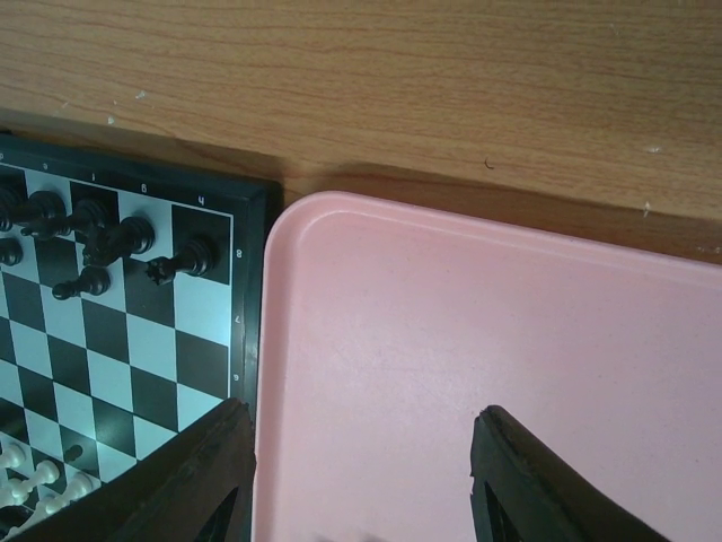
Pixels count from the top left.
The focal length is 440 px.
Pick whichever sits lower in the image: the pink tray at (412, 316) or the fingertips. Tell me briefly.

In the image, the fingertips appear lower than the pink tray at (412, 316).

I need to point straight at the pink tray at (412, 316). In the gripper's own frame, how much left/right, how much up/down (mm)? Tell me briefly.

Go 19mm right and 26mm down.

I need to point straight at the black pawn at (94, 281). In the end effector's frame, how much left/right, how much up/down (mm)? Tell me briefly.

It's 137mm left and 28mm down.

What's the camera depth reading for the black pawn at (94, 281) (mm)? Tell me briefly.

Close to 219mm.

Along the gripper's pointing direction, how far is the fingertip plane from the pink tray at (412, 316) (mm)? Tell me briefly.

88mm.

